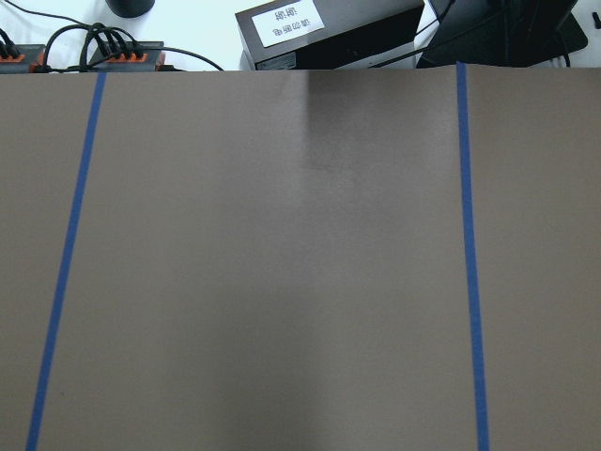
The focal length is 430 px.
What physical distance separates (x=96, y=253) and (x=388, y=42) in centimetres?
44.7

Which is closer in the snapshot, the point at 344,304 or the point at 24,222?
the point at 344,304

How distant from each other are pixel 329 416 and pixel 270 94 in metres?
0.33

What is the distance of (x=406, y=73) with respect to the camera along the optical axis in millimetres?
475

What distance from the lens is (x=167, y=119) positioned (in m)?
0.47

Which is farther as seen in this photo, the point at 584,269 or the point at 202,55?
the point at 202,55

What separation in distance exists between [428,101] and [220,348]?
33.1 centimetres

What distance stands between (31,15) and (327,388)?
0.67 metres

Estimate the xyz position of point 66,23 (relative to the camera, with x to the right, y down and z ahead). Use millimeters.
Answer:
(-344, -294, 633)

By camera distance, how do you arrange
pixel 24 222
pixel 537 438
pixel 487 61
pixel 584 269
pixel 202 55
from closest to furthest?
pixel 537 438, pixel 584 269, pixel 24 222, pixel 487 61, pixel 202 55

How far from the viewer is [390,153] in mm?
450

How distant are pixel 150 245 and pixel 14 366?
0.549ft

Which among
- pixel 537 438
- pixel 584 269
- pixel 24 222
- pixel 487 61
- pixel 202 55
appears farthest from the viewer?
pixel 202 55

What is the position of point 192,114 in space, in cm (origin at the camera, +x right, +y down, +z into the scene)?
(-11.7, -12.0, 47.2)

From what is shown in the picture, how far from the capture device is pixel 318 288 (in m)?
0.42

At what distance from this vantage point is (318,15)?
0.54 metres

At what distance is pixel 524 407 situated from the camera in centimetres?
38.0

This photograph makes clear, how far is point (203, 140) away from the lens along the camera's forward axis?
463mm

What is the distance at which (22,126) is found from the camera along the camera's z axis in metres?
0.48

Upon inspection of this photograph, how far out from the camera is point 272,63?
535mm

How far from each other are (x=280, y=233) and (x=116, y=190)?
178 mm

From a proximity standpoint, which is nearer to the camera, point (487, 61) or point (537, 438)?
point (537, 438)

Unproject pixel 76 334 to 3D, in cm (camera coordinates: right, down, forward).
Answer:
(-21.4, 10.5, 41.4)
